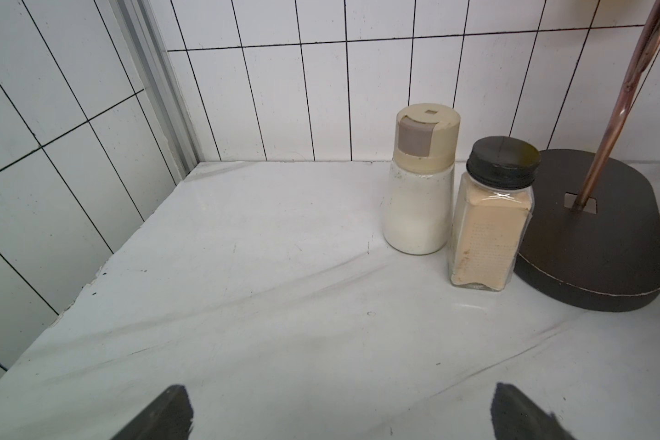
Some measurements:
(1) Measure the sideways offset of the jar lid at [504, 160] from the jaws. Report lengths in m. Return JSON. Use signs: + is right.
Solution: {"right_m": 0.105}
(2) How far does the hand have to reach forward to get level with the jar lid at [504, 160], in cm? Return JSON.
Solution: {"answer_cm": 12.2}
